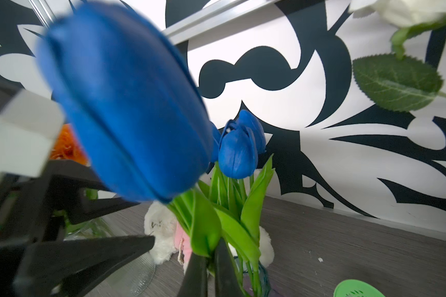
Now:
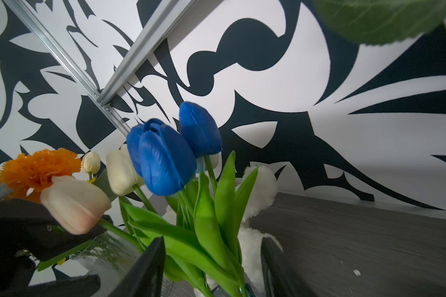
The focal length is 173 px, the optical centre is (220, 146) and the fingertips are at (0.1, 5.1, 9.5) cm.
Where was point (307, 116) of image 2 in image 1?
[298, 135]
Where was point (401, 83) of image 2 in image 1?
[368, 124]
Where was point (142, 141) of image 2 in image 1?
[234, 136]
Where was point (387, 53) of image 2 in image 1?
[363, 102]
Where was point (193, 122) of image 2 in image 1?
[253, 127]
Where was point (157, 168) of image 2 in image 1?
[241, 158]
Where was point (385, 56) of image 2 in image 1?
[362, 103]
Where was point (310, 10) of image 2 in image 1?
[319, 56]
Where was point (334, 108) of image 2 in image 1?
[320, 133]
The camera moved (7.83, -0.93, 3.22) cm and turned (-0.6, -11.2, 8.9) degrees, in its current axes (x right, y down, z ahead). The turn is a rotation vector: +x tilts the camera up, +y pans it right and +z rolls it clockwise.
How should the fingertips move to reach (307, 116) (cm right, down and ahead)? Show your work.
Match in image 1: (298, 135)
Lens distortion: small
Corrected for the turn = (298, 135) rotated by (0.6, 11.2, -8.9) degrees = (340, 116)
Disparity in x = 340 − 307 = 33 px
Pixels from centre = 340 − 220 = 120 px
Depth = (focal length × move right − pixels from centre × move ahead) / disparity = (173 × 7.83 − 120 × 3.22) / 33 = (1354.59 − 386.4) / 33 = 968.19 / 33 = 29.3 cm
Right of the camera ≈ 15.0 cm
Down from the camera ≈ -4.7 cm
Offset = (right, down, depth) − fingertips = (15.0, -4.7, 29.3) − (0.1, 5.1, 9.5) = (14.9, -9.8, 19.8) cm
Between the fingers? no
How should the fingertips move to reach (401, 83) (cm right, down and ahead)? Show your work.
Match in image 1: (368, 124)
Lens distortion: small
Corrected for the turn = (368, 124) rotated by (0.6, 11.2, -8.9) degrees = (433, 86)
Disparity in x = 433 − 401 = 32 px
Pixels from centre = 433 − 220 = 213 px
Depth = (focal length × move right − pixels from centre × move ahead) / disparity = (173 × 7.83 − 213 × 3.22) / 32 = (1354.59 − 685.86) / 32 = 668.73 / 32 = 20.9 cm
Right of the camera ≈ 22.0 cm
Down from the camera ≈ -7.1 cm
Offset = (right, down, depth) − fingertips = (22.0, -7.1, 20.9) − (0.1, 5.1, 9.5) = (21.9, -12.2, 11.4) cm
Between the fingers? no
